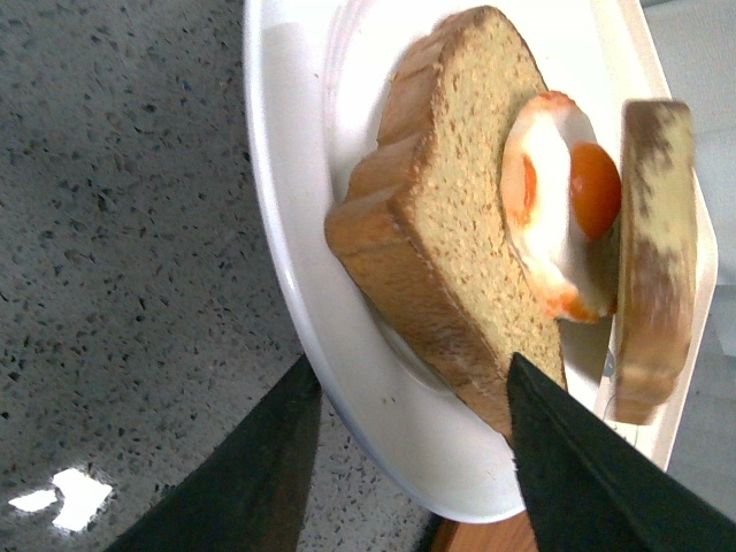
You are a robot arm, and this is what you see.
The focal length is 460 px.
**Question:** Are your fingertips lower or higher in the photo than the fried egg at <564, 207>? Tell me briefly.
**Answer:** In the photo, the fingertips appear lower than the fried egg at <564, 207>.

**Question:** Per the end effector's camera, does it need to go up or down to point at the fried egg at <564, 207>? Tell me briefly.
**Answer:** Up, toward the fried egg at <564, 207>.

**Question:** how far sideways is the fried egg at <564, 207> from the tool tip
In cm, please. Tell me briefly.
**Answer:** Something like 5.4 centimeters to the right.

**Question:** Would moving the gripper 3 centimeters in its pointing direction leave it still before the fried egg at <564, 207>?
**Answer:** Yes.

